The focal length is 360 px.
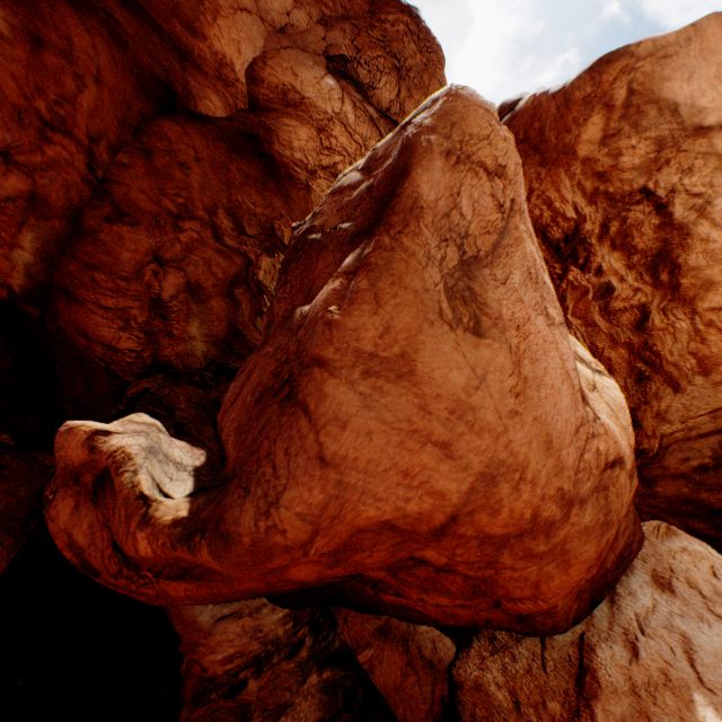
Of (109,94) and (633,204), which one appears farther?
(633,204)

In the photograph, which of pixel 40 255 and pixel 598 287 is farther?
pixel 598 287

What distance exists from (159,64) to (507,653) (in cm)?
1910

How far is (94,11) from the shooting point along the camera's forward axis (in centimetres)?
1087

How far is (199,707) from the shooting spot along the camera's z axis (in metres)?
9.80

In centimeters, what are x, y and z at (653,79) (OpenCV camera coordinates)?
(1080, -1038, 1331)

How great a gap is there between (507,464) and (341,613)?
30.3ft

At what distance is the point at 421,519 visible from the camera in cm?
429

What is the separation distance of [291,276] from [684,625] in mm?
9180

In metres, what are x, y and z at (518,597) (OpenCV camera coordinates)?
(2.61, 3.93, 6.00)

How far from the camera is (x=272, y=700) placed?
10094 millimetres

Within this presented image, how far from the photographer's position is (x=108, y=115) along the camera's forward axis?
37.7 feet

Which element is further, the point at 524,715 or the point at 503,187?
the point at 524,715

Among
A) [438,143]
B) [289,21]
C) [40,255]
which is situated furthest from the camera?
[289,21]

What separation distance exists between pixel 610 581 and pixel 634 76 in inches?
671

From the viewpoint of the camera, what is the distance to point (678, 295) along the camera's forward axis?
44.2 ft

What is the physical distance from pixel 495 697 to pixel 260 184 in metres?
16.1

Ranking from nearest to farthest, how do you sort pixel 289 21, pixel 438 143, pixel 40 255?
1. pixel 438 143
2. pixel 40 255
3. pixel 289 21

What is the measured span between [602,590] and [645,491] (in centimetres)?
1033

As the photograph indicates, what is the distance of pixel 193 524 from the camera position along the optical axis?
432cm

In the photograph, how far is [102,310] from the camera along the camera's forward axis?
12.1 meters

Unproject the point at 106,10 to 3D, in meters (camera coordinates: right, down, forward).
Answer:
(-7.86, -10.82, 11.15)

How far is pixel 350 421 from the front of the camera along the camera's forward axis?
371cm
